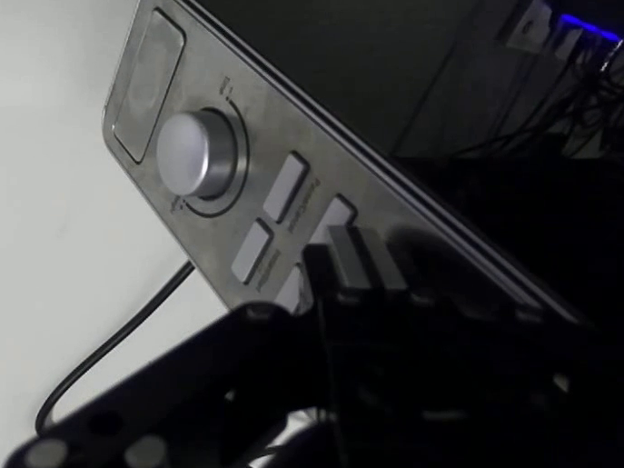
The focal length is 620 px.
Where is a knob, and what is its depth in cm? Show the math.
Position in the image: (189, 155)
Opposite edges: (197, 111), (197, 198)
Apparent size = 198 - 111 = 87 px
Real size: about 3.0 cm
Depth = focal length * real size / apparent size = 620 * 3.0 / 87 = 21.4 cm
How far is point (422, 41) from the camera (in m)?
0.160
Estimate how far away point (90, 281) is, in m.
0.373
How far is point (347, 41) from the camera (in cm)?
17.7
